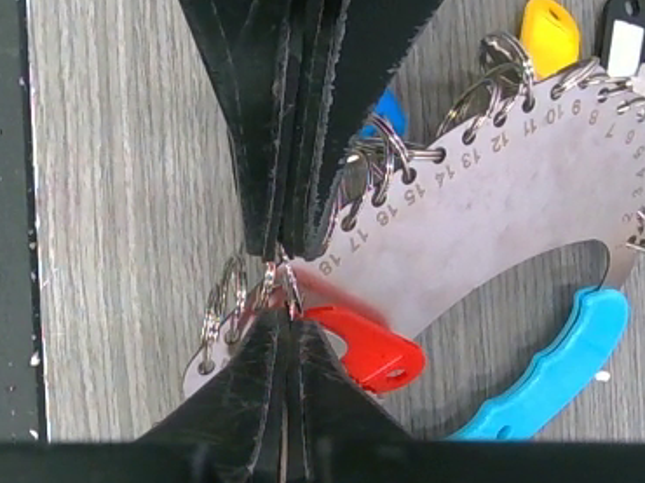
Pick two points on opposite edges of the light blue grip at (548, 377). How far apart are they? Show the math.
Actual span ≈ 1.8 cm
Opposite edges: (530, 362), (571, 398)
Span in the image = sqrt((571 - 530)^2 + (398 - 362)^2) = 55 px
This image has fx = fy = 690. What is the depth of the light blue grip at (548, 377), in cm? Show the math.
Distance from the camera = focal length * actual span / span in the image = 690 * 1.8 / 55 = 22.6 cm
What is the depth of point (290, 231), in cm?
14.0
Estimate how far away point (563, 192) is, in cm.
19.9
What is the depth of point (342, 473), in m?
0.034
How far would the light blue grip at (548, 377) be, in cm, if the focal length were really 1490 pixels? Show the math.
Distance from the camera = focal length * actual span / span in the image = 1490 * 1.8 / 55 = 48.8 cm
